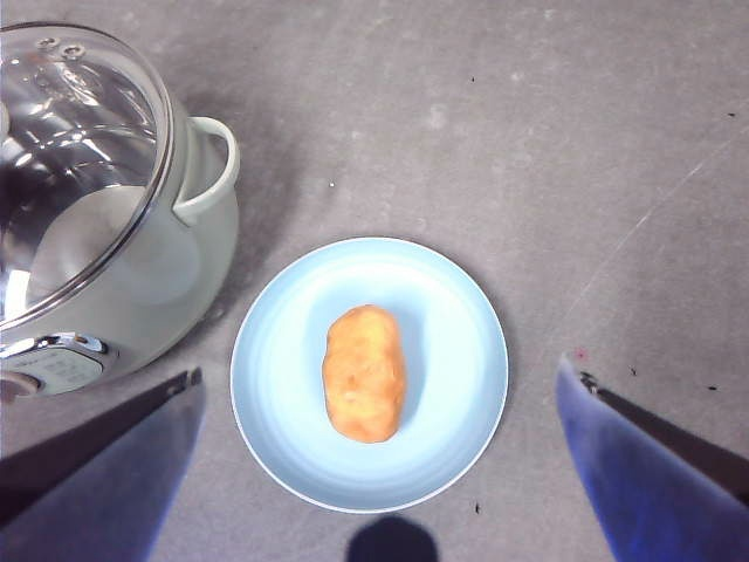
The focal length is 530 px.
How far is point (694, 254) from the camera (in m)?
0.412
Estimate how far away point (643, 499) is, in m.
0.079
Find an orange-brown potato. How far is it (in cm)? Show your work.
Location: (363, 363)
Edges: (364, 306), (364, 441)
Size in pixels = 441 − 306 = 135 px
Physical size ≈ 9.0 cm
Depth = focal length × physical size ÷ size in pixels = 530 × 9.0 ÷ 135 = 35.3 cm
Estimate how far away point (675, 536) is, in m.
0.072
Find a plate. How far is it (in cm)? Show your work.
Location: (451, 330)
Edges: (231, 375), (507, 375)
Size in pixels = 507 − 231 = 276 px
Physical size ≈ 19.6 cm
Depth = focal length × physical size ÷ size in pixels = 530 × 19.6 ÷ 276 = 37.6 cm
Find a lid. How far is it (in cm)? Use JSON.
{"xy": [84, 108], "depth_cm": 41.4}
